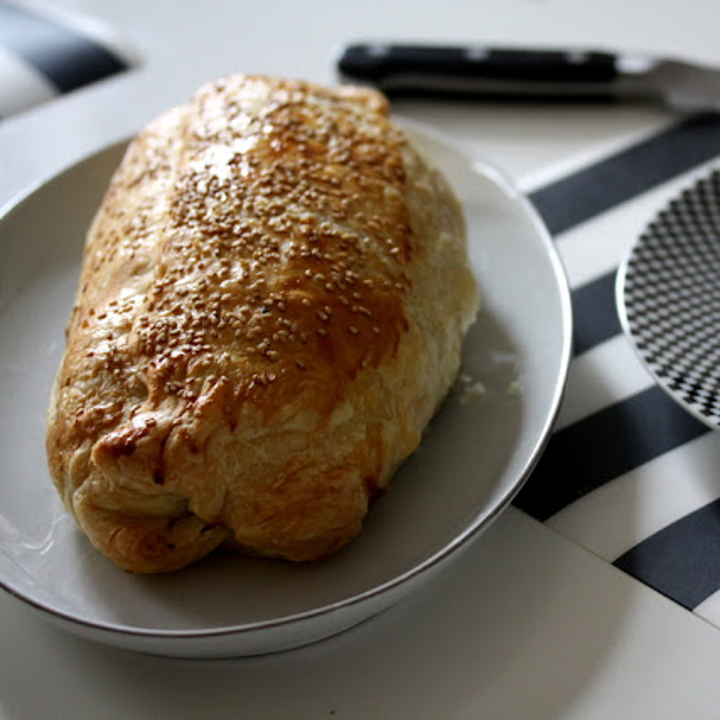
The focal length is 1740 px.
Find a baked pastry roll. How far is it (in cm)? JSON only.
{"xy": [255, 326], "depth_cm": 59.7}
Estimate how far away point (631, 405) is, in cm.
69.1
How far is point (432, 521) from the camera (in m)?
0.62
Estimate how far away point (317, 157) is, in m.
0.66
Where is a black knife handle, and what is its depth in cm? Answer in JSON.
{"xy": [479, 71], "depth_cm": 86.3}
